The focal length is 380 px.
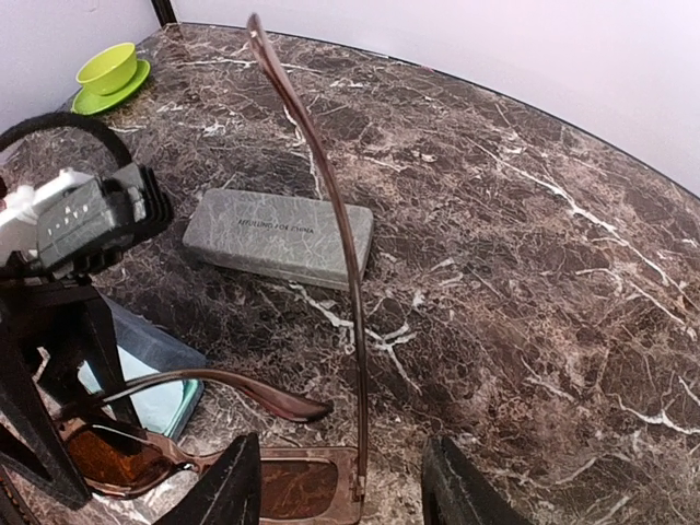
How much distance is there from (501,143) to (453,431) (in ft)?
1.032

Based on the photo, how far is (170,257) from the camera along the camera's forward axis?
0.341 m

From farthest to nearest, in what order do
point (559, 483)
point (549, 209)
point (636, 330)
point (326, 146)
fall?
point (326, 146) > point (549, 209) > point (636, 330) > point (559, 483)

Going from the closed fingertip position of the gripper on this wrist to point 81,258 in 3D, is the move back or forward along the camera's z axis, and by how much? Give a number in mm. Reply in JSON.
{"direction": "forward", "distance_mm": 27}

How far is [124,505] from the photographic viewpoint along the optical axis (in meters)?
0.228

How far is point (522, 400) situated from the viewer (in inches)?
10.15

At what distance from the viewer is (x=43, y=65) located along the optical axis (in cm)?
49.0

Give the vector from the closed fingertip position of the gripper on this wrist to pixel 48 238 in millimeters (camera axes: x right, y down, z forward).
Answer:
(-107, -61, 15)

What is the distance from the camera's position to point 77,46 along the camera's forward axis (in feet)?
1.758

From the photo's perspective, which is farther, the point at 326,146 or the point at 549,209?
the point at 326,146

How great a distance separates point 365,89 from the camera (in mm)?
450

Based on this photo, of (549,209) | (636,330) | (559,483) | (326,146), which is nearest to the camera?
(559,483)

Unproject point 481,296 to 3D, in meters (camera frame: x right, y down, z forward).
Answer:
(0.121, 0.029, 0.303)

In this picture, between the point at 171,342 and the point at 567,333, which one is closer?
the point at 171,342

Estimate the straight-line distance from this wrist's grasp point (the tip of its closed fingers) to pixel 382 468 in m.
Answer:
0.180

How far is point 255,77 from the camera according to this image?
0.484 meters

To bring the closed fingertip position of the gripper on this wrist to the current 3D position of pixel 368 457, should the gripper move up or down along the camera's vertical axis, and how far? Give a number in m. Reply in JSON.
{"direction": "down", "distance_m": 0.089}

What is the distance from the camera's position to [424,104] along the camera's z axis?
0.429 meters

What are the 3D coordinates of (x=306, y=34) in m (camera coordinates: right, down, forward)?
(-0.056, -0.386, 0.552)

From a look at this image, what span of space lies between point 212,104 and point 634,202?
0.552 meters

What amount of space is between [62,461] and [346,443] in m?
0.196

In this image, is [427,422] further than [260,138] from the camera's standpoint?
No

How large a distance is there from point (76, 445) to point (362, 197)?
31.1cm

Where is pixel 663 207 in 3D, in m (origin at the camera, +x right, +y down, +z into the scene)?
(0.398, -0.069, 0.339)

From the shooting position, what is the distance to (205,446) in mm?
255

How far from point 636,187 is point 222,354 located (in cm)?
49.3
